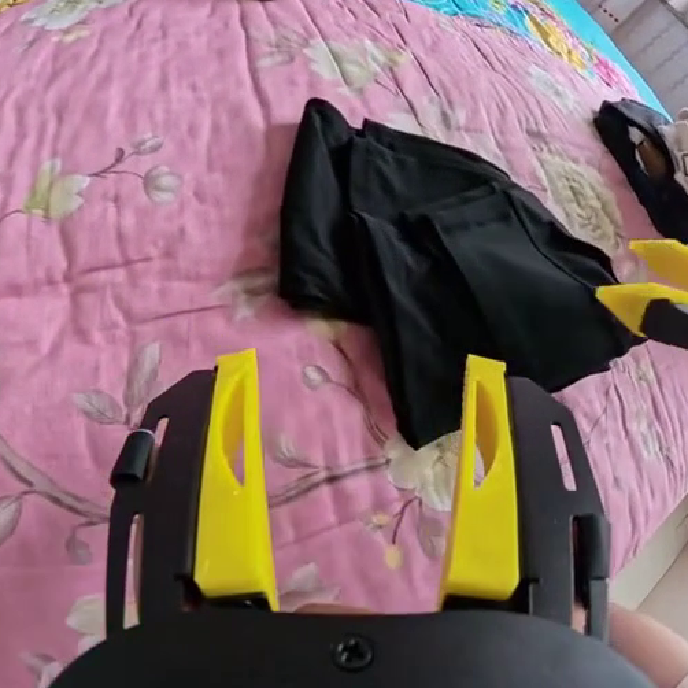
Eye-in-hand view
How far away does the point at column 425, row 225 sit from the point where this was shot? Reply in plain English.
Answer:
Its depth is about 325 mm.
Estimate depth: the point at column 473, row 591. Reply in plain English.
Answer:
About 58 mm.
Next, the distance between the point at column 425, row 225 and the point at column 473, row 591. Reply in plain English.
Answer:
It's about 309 mm.
How far does the point at column 317, row 557 lie from the point of view of this shot? Reply in plain English.
Answer:
Somewhere near 232 mm.
The point at column 491, row 84 is less than 760 mm from camera, true? Write 1 for yes and 0 for no.
Answer:
1
How much is the distance from the point at column 317, row 557 to the point at column 189, row 289? Reply in plain English.
Answer:
I'd say 204 mm.
Can you tell me whether the point at column 161, row 58 or the point at column 189, row 289 is closer to the camera? Reply in plain English.
Answer:
The closer one is the point at column 189, row 289.
